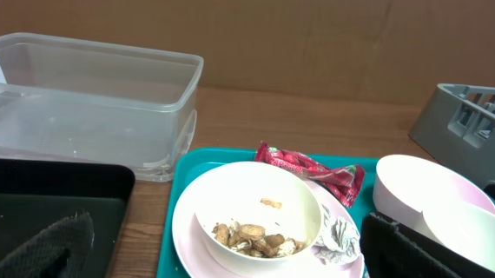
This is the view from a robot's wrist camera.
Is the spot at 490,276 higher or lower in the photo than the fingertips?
lower
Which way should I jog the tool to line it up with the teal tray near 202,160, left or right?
left
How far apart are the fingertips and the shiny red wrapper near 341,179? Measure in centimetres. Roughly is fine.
27 centimetres
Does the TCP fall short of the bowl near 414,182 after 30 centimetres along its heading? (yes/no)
no
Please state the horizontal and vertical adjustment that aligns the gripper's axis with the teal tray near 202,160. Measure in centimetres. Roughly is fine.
3 centimetres to the left, 14 centimetres down
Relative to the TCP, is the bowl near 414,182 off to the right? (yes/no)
yes
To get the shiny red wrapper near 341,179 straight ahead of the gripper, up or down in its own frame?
down
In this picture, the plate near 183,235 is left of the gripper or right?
left
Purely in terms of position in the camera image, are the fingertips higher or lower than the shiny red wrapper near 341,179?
lower
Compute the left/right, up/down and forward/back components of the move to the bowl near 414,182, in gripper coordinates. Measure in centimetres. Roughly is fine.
23 centimetres to the right, 15 centimetres down, 21 centimetres forward
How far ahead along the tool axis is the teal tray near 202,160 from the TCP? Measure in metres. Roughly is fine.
0.25 metres
